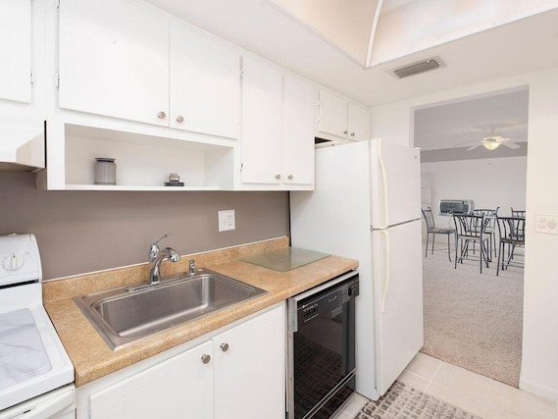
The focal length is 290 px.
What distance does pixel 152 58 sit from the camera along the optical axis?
123 cm

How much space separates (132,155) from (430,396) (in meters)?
2.31

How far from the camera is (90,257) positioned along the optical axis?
4.51 ft

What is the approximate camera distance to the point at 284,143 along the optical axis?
71.7 inches

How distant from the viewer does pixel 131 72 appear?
46.2 inches

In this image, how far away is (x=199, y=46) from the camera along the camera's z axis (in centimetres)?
139

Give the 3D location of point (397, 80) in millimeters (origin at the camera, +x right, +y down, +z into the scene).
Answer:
(850, -920, 2088)

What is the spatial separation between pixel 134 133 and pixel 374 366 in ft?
6.14

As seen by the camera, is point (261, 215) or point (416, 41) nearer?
point (416, 41)

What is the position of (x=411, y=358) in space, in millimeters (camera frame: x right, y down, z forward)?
(990, 1115, 2178)

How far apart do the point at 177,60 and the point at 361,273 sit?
5.13 ft

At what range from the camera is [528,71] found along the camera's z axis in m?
1.89

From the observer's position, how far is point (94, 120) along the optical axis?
110cm

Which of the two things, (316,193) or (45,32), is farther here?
(316,193)

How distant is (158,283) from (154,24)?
1178 millimetres

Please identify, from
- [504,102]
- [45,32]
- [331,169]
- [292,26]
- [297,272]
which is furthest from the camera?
[504,102]

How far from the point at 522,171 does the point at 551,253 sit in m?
5.66

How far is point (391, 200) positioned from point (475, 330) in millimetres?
1880

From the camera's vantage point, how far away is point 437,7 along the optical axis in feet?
5.21

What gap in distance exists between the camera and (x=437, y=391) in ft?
6.34

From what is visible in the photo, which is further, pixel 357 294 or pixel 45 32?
pixel 357 294

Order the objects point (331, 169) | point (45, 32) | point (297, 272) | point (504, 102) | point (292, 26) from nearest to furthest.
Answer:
point (45, 32) → point (292, 26) → point (297, 272) → point (331, 169) → point (504, 102)

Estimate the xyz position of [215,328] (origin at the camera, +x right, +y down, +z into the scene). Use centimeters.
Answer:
(-24, 44, 109)
